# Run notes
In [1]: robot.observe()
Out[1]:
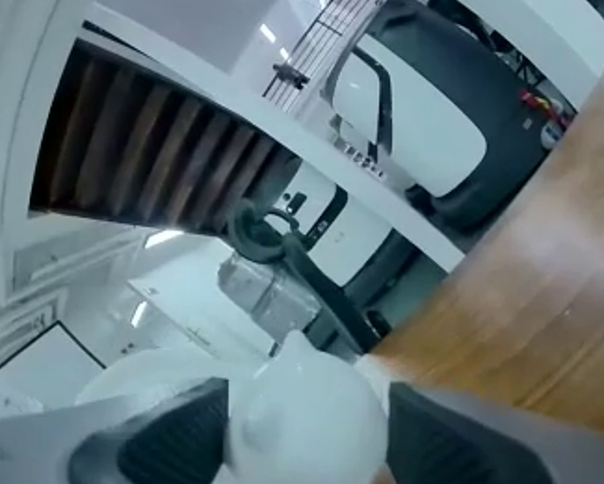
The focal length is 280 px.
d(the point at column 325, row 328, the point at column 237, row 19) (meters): 6.51
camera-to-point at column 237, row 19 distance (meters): 5.14
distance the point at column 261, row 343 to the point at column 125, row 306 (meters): 1.96
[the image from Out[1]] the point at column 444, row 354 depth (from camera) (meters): 0.32
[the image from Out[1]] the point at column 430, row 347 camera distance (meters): 0.36
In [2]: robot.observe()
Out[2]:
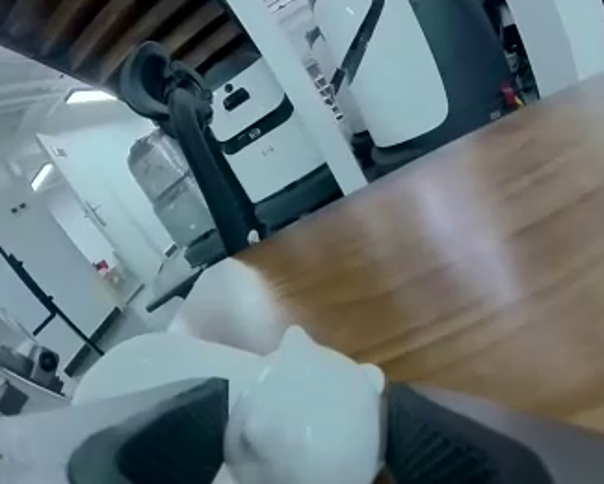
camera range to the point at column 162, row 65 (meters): 0.49
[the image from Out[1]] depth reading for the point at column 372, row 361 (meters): 0.48
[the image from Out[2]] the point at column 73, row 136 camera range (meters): 2.73
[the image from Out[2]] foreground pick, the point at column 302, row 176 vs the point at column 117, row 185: point at column 302, row 176
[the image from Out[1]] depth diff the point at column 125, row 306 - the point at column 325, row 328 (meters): 0.92
